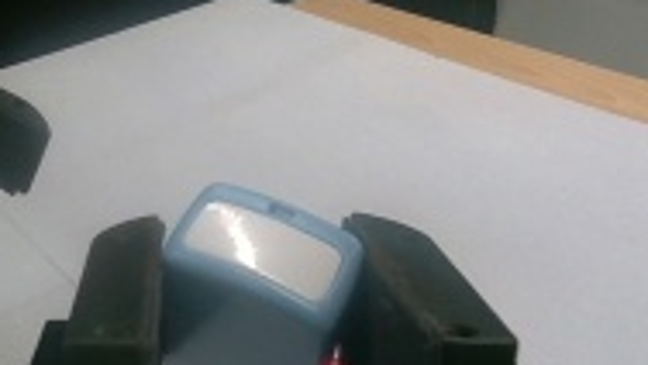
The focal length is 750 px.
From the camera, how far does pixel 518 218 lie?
35.3cm

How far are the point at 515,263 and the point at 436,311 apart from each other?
9.99 inches

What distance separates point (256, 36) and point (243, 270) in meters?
0.471

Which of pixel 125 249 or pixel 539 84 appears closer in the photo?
pixel 125 249

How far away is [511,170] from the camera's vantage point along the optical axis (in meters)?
0.390

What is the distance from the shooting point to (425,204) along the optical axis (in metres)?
0.362

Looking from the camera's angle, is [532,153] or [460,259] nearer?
[460,259]

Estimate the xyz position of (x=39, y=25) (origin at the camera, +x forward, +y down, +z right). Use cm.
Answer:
(81.1, -17.7, -31.8)

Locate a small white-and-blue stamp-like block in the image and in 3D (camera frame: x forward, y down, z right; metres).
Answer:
(253, 318), at (0.090, 0.016, -0.009)

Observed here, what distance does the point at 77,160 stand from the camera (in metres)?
0.394

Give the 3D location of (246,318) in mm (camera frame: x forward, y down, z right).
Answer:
(90, 17, -9)

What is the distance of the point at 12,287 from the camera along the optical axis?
300 mm

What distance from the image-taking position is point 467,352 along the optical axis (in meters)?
0.075

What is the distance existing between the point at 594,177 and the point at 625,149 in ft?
0.116

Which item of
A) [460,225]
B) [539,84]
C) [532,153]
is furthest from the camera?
[539,84]

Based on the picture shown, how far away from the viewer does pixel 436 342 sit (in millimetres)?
75

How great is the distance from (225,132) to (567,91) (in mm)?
222

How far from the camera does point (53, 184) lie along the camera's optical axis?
371mm
